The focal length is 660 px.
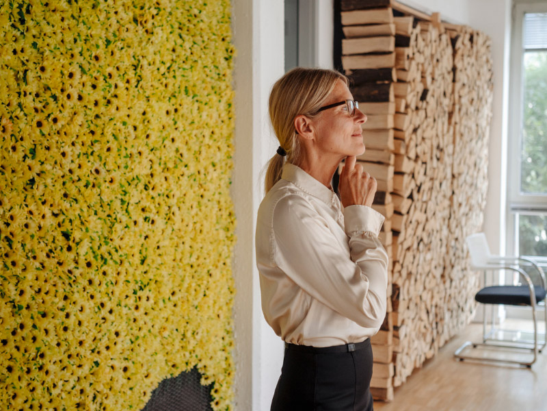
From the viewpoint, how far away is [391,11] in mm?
3490

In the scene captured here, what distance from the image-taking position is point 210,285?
253cm

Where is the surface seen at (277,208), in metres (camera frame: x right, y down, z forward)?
(0.01, 0.01, 1.43)

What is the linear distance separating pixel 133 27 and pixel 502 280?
461 centimetres

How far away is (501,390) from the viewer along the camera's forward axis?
389 centimetres

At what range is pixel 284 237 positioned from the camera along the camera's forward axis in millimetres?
1402

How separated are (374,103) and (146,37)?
5.44 ft

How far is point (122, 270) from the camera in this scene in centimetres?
211

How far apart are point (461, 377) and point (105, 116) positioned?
3.06 m

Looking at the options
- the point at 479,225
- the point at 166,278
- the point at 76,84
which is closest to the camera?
the point at 76,84

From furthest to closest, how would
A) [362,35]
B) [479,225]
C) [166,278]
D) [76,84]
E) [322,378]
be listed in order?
[479,225] → [362,35] → [166,278] → [76,84] → [322,378]

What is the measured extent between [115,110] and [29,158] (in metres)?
0.35

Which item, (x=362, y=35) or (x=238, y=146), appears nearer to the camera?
(x=238, y=146)

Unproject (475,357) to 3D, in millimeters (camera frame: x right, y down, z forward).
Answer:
(1418, 1063, 4582)

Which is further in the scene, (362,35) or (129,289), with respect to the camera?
(362,35)

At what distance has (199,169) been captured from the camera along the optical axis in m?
2.47

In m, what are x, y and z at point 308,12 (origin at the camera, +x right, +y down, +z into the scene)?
(0.19, -1.02, 3.46)

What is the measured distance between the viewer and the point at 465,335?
17.2ft

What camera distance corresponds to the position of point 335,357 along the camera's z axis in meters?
1.45

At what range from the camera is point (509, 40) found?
226 inches

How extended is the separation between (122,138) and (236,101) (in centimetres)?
68

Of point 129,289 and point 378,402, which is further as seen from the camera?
point 378,402

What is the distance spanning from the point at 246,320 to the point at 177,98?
36.7 inches
